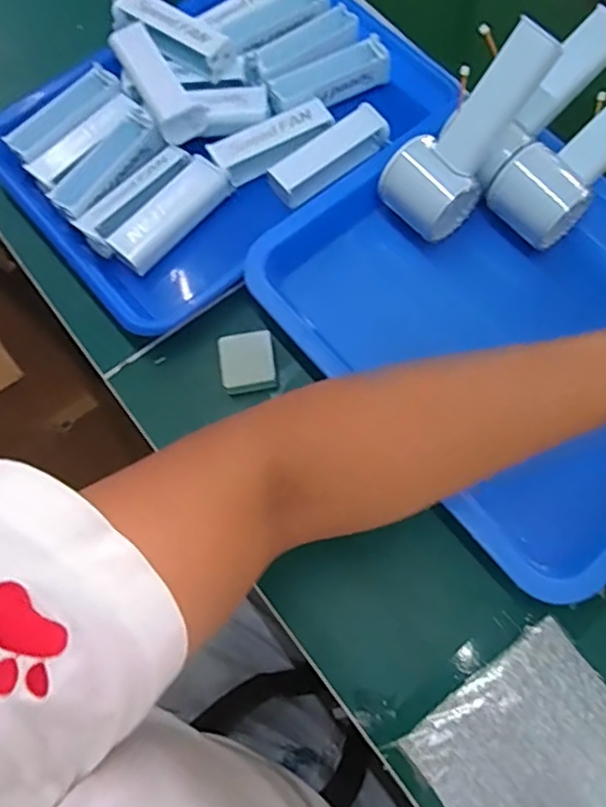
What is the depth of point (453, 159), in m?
0.418
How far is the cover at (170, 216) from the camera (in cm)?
47.9
